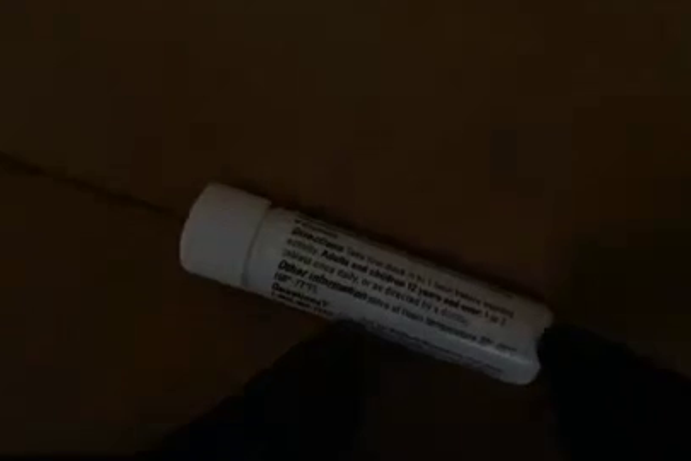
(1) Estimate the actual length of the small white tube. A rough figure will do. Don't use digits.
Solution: Seven centimetres
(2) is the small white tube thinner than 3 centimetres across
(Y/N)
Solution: Y
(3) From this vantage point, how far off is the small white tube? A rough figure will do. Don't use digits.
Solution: Ten centimetres
